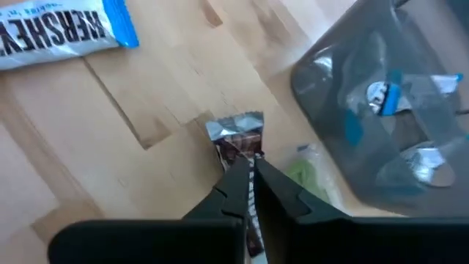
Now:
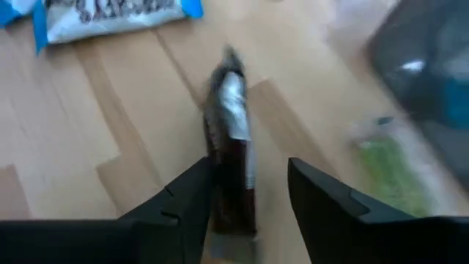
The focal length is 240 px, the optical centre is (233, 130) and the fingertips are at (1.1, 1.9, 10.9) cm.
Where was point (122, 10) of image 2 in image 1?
[41, 41]
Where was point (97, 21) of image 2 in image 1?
[8, 55]
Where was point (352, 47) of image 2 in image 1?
[279, 74]
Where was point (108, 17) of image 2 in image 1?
[23, 50]
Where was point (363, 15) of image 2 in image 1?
[288, 44]
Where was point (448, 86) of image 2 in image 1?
[347, 118]
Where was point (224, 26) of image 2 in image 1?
[160, 54]
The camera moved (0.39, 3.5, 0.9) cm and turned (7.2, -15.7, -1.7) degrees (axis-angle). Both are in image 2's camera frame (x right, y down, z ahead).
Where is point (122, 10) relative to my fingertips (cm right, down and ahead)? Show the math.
In image 1: (41, 41)
Lens distortion: small
Without the rotation = (41, 41) rotated by (-7.2, 15.7, 1.7) degrees = (137, 81)
Shift in y = 81 - 10 = 71 px
Pixels from centre = 81 - 130 = -49 px
Depth = (focal length × move down - pixels from centre × move ahead) / shift = (240 × 3.5 - (-49) × 0.9) / 71 = (840 - (-44.1)) / 71 = 884.1 / 71 = 12.5 cm
Right of the camera = (x - centre x) × depth / focal length = (122 - 233) × 12.5 / 240 = -5.8 cm
Down from the camera = (y - centre y) × depth / focal length = (10 - 130) × 12.5 / 240 = -6.2 cm
From the fingertips = (right, down, depth) - fingertips = (-5.8, -6.2, 12.5) - (1.1, 1.9, 10.9) = (-6.9, -8.1, 1.6) cm
Between the fingers? no
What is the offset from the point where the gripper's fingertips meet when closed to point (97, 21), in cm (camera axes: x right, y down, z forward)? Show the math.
In image 1: (8, 55)
Lens distortion: small
Without the rotation = (8, 55) rotated by (-7.2, 15.7, 1.7) degrees = (114, 93)
Shift in y = 93 - 21 = 72 px
Pixels from centre = 93 - 130 = -37 px
Depth = (focal length × move down - pixels from centre × move ahead) / shift = (240 × 3.5 - (-37) × 0.9) / 72 = (840 - (-33.3)) / 72 = 873.3 / 72 = 12.1 cm
Right of the camera ≈ -7.0 cm
Down from the camera ≈ -5.6 cm
From the fingertips = (right, down, depth) - fingertips = (-7.0, -5.6, 12.1) - (1.1, 1.9, 10.9) = (-8.1, -7.5, 1.2) cm
Between the fingers? no
